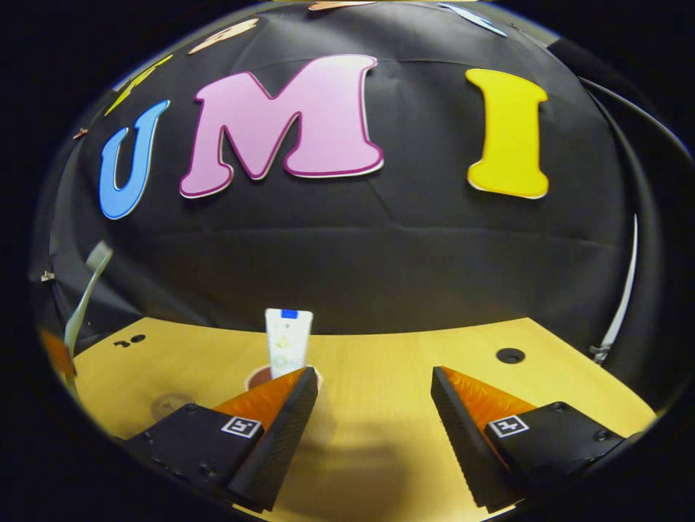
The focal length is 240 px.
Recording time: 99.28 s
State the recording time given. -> 99.28 s
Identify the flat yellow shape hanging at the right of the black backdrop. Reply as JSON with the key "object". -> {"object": "letter I"}
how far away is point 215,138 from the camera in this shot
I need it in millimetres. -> 298 mm
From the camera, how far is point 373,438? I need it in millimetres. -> 185 mm
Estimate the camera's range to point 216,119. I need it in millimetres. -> 287 mm
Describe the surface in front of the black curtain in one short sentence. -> It is a light wooden tabletop.
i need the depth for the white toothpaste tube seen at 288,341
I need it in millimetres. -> 209 mm
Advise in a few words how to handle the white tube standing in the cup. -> Grip gently and lift straight up.
